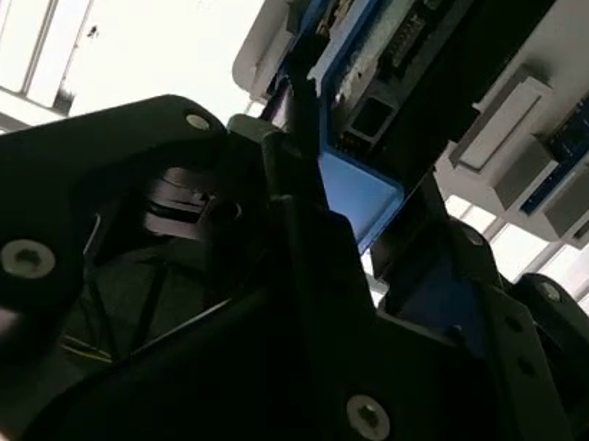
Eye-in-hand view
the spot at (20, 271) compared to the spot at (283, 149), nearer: the spot at (20, 271)
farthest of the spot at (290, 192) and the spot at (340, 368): the spot at (290, 192)
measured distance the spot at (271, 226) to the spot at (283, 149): 2.8 cm
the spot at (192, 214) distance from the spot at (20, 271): 4.5 cm
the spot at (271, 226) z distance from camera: 9.1 cm
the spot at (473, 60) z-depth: 10.2 cm
